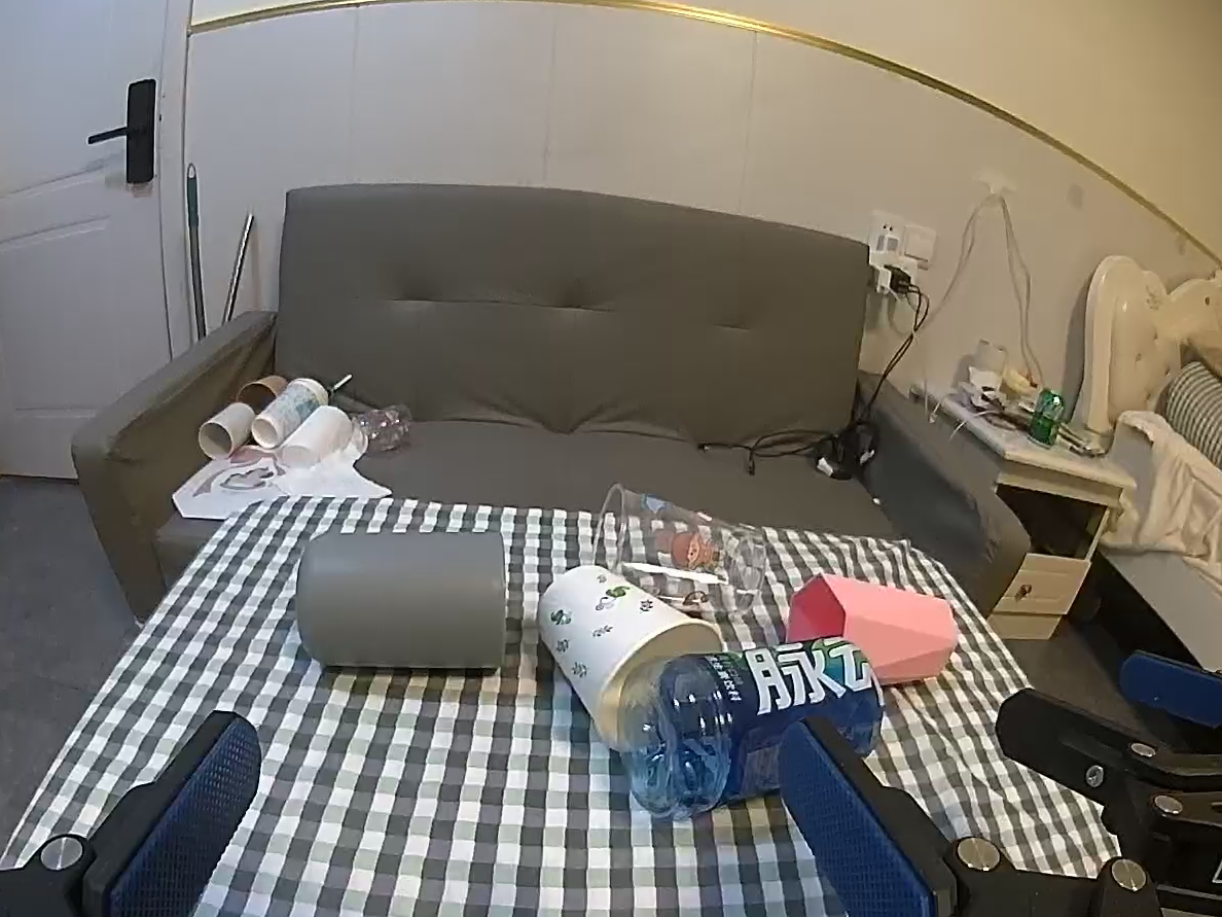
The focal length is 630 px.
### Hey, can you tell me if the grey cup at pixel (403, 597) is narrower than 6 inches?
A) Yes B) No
A

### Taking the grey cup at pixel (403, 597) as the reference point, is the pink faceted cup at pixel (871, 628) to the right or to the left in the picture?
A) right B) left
A

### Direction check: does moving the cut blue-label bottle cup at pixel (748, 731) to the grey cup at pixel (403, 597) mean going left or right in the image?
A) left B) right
A

